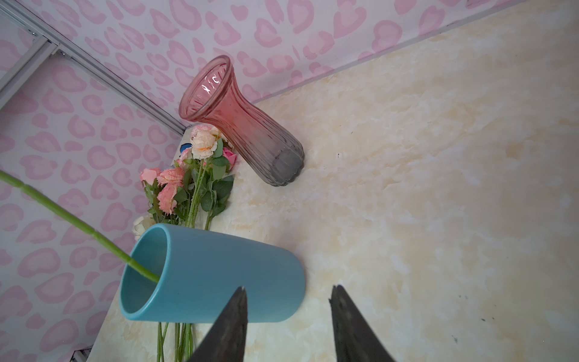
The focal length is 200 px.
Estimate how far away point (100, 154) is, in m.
0.650
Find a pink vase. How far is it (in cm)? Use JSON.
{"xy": [244, 125], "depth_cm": 30.3}
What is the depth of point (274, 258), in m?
0.270
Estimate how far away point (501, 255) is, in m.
0.215
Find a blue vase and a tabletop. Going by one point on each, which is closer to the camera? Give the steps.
Blue vase: at (225, 272), depth ~ 19.6 cm
Tabletop: at (439, 157), depth ~ 28.4 cm
Compare the depths: 19.6 < 28.4
Closer to the camera: blue vase
